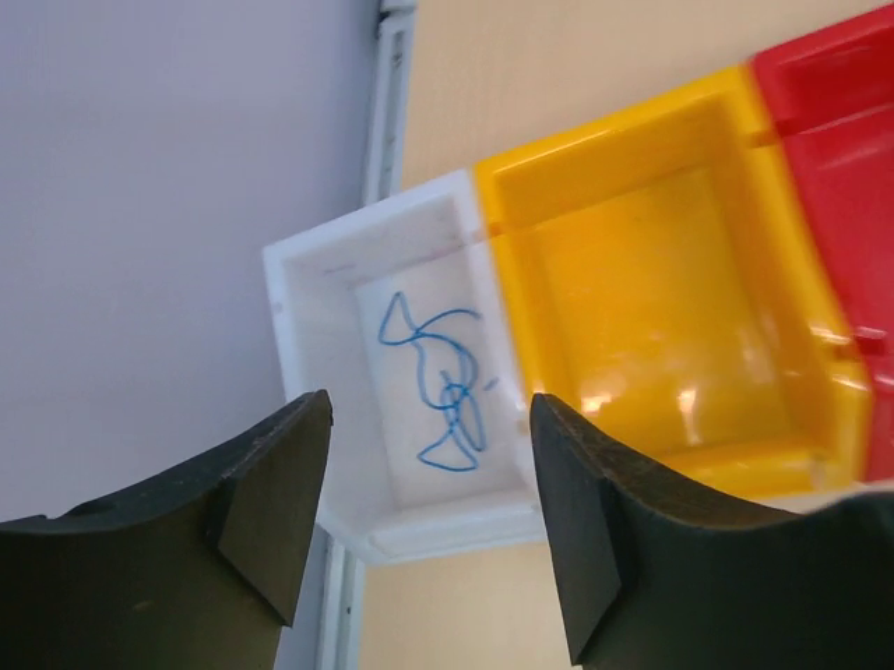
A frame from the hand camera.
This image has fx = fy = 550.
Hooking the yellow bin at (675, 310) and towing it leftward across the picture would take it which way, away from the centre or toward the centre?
toward the centre
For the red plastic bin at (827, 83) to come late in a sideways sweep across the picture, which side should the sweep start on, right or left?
left
